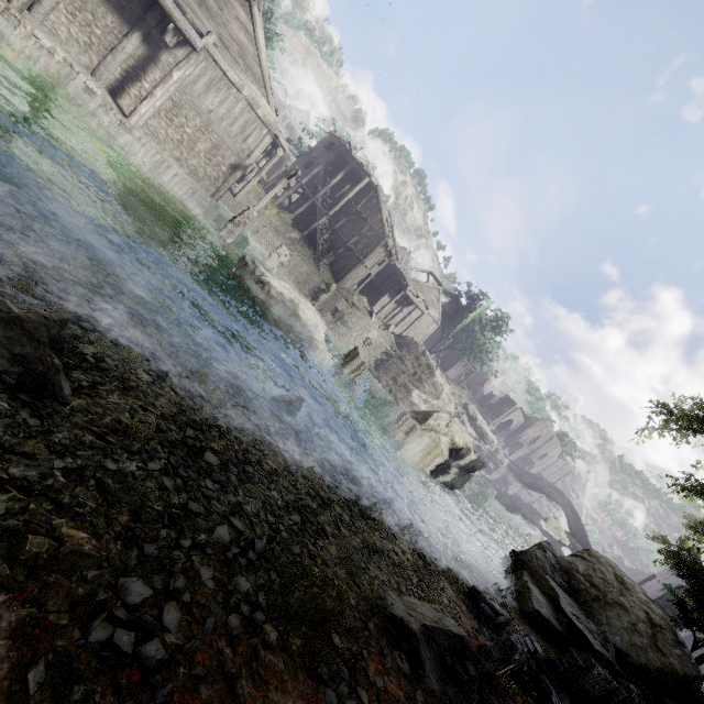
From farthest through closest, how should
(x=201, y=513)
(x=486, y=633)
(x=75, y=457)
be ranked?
(x=486, y=633) → (x=201, y=513) → (x=75, y=457)

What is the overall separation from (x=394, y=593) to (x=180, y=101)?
23.5 metres

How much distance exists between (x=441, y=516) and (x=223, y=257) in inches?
643

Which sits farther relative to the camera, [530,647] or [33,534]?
[530,647]

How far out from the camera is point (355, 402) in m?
19.2

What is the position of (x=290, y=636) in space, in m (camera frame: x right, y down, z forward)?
(-0.60, 2.78, 3.44)

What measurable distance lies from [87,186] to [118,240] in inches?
112

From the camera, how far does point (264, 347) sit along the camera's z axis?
45.9 ft

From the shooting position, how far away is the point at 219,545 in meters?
3.79

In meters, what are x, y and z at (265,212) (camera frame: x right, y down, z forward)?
(-7.40, -11.93, 30.17)

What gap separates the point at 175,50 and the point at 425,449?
2422cm

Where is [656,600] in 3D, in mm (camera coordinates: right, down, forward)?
(34454, 28099, 39875)

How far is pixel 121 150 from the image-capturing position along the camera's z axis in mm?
16609

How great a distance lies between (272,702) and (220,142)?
78.4 ft

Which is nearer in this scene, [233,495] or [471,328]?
[233,495]

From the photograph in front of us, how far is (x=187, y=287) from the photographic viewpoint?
11898 mm

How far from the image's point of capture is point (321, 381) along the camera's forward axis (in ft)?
55.7

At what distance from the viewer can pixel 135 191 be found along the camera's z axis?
583 inches

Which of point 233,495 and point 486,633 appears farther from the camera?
point 486,633

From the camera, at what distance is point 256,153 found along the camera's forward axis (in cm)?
2100

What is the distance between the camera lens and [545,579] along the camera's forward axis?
1386 centimetres

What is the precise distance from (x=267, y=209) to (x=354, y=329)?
42.3 feet

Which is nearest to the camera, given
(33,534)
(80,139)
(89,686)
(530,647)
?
(89,686)
